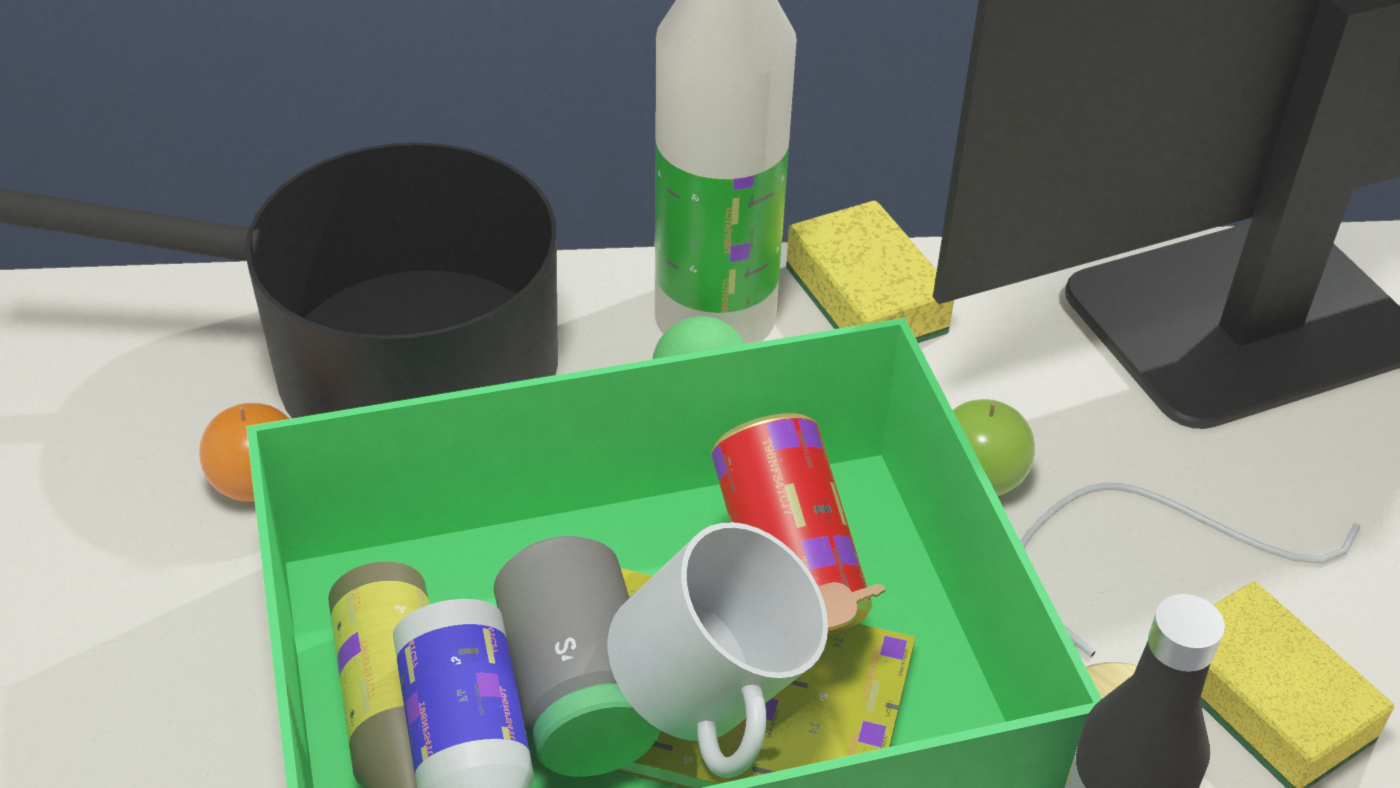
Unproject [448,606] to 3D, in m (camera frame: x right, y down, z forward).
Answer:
(-0.132, 0.111, 0.908)

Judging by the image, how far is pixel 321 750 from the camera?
0.976 metres

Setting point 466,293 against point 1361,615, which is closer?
point 1361,615

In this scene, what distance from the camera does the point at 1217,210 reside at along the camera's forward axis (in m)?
1.153

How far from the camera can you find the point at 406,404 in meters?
1.008

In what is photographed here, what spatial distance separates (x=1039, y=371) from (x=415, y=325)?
0.441 m

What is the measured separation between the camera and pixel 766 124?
109.1cm

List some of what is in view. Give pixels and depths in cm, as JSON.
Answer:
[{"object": "sponge", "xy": [1288, 692], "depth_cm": 98.0}]

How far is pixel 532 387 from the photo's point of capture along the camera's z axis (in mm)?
1023

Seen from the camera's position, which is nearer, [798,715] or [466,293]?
[798,715]

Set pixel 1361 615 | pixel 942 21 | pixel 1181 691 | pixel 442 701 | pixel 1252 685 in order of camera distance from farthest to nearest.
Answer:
pixel 942 21, pixel 1361 615, pixel 1252 685, pixel 442 701, pixel 1181 691

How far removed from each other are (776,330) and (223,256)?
0.384 m

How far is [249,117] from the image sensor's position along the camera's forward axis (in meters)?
1.513

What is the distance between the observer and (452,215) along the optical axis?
48.58 inches

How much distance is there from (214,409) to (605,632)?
0.383m

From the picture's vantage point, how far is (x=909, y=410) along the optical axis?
3.534ft

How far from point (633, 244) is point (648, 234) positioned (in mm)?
18

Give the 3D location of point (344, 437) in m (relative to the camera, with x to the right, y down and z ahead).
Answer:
(-0.207, 0.025, 1.012)
